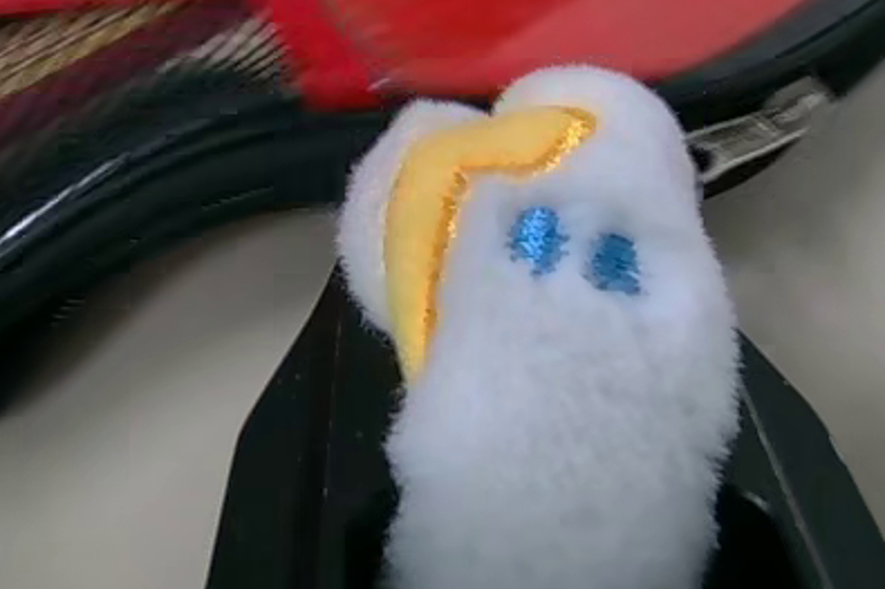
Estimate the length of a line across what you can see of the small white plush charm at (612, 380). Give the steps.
Physical size ≈ 2.5 cm
Opposite edges: (400, 411), (737, 362)
Size in pixels = √((737 - 400)² + (411 - 362)²) = 341 px
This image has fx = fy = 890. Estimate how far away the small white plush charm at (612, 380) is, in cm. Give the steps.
Distance = focal length × physical size / size in pixels = 890 × 2.5 / 341 = 6.5 cm
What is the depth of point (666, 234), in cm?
6.6
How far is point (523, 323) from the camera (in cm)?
6.1
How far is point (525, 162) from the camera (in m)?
0.070
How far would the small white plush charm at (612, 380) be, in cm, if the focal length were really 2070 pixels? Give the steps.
Distance = focal length × physical size / size in pixels = 2070 × 2.5 / 341 = 15.2 cm
